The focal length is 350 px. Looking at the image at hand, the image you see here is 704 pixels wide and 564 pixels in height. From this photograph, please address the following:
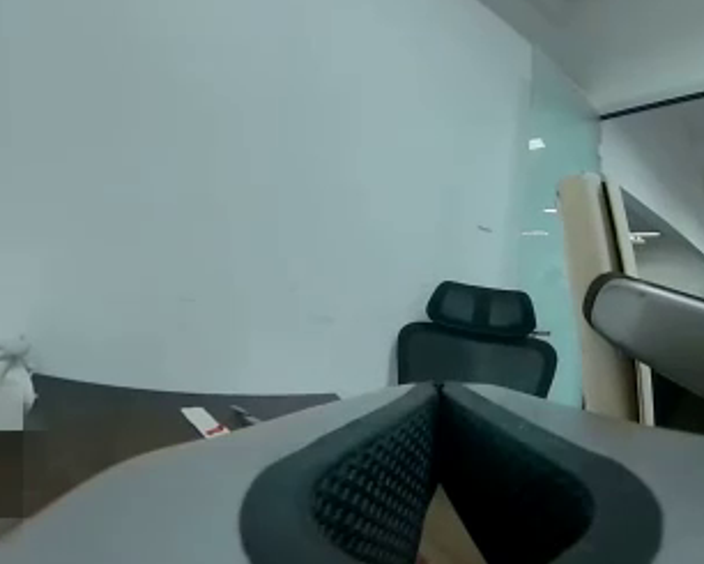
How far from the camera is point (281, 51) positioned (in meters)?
0.999

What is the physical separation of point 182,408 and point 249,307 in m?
0.332

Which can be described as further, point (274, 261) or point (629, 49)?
point (629, 49)

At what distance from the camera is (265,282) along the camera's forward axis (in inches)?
42.52

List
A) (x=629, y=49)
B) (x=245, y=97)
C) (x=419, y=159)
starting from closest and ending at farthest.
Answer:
(x=245, y=97) → (x=419, y=159) → (x=629, y=49)

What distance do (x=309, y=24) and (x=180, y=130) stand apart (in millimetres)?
567

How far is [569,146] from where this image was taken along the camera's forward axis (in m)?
1.576

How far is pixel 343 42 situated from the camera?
1.078m

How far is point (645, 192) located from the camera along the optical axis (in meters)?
2.520

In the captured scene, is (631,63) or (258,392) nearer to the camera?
(258,392)

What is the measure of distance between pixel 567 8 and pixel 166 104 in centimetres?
294.8

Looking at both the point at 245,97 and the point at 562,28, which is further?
the point at 562,28

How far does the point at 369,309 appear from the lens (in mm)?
1245

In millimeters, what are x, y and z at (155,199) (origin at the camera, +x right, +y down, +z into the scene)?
(-547, -207, 921)

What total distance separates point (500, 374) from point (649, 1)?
2.774m

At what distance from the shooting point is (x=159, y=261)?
0.946 meters

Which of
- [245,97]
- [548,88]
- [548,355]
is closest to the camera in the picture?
[245,97]

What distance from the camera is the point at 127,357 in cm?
93.2

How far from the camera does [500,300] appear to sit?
3.830 feet

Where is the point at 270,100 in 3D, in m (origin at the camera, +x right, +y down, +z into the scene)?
(-0.276, -0.553, 1.011)

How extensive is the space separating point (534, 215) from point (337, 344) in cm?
117.1

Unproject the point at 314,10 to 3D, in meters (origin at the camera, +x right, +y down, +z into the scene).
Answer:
(-0.181, -0.933, 1.017)

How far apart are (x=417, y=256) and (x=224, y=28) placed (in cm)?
103.1
